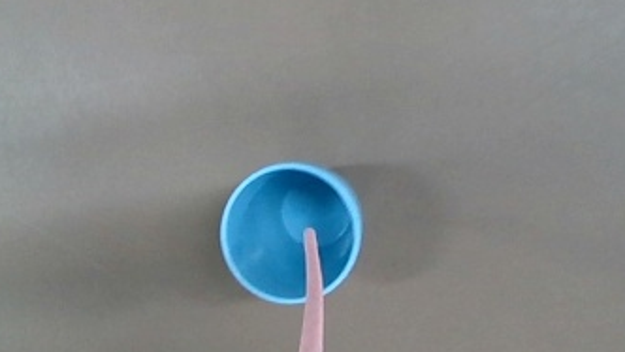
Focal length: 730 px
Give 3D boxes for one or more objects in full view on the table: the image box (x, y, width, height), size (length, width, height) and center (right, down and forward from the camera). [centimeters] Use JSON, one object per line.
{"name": "blue cup", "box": [220, 162, 143, 143], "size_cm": [7.5, 7.1, 9.5], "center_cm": [-0.8, 2.8, 44.1]}

